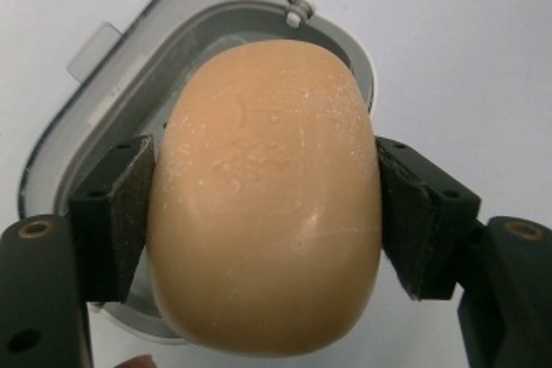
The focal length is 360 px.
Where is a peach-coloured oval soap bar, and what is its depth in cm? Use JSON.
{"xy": [265, 223], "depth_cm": 7.6}
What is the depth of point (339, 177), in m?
0.081
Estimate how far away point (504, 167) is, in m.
0.170
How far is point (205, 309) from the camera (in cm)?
7.7
